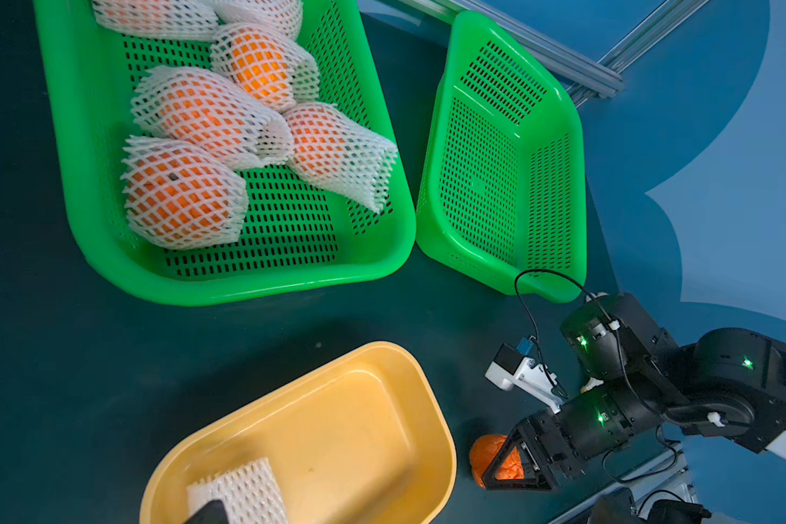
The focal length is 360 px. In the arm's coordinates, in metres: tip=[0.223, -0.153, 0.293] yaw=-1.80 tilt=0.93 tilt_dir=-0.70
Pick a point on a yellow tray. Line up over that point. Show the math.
Yellow tray: at (350, 431)
Where the gripper would land: (247, 446)
Offset right in the picture ≈ 0.097 m
Offset up in the picture ≈ 0.010 m
Picture right, in the arm's axes = (cos(yaw), sin(yaw)) = (cos(-1.80), sin(-1.80)) = (-0.227, -0.974)
Picture up, in the arm's axes = (-sin(yaw), cos(yaw)) = (0.974, -0.227)
Move = offset right × picture right + offset up × picture up = 0.097 × (-0.227, -0.974) + 0.010 × (0.974, -0.227) = (-0.012, -0.097) m
Target = tip + move = (0.223, -0.153) + (-0.012, -0.097) = (0.211, -0.250) m
Distance to move = √((-0.012)² + (-0.097)²) = 0.098 m
Already lined up (within 0.02 m)? 0.098 ≥ 0.02, so no
